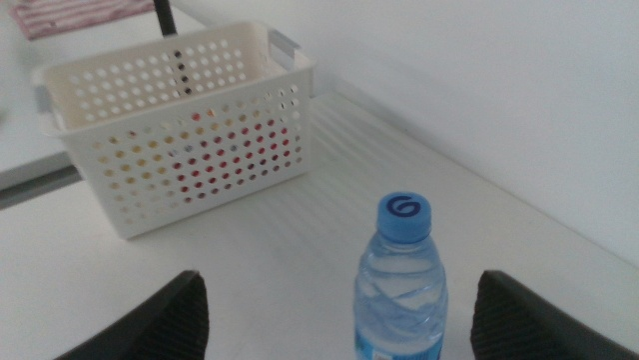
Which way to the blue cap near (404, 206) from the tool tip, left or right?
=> right
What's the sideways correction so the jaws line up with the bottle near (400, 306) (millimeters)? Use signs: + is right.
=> 43
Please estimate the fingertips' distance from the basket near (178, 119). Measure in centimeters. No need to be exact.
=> 35
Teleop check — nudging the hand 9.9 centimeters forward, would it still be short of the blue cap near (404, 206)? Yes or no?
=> yes
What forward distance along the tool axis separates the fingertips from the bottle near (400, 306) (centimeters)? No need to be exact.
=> 14
